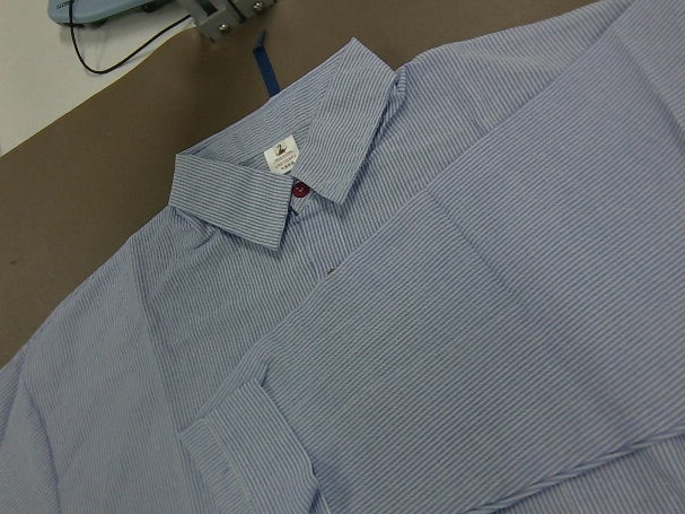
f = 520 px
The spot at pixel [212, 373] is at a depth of 36.3 centimeters.
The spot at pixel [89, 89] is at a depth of 64.5 centimeters.
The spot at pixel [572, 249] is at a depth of 29.3 centimeters.
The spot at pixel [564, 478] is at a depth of 26.8 centimeters.
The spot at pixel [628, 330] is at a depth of 27.2 centimeters.
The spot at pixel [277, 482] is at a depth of 31.8 centimeters.
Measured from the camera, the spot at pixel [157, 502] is 35.3 centimeters away.
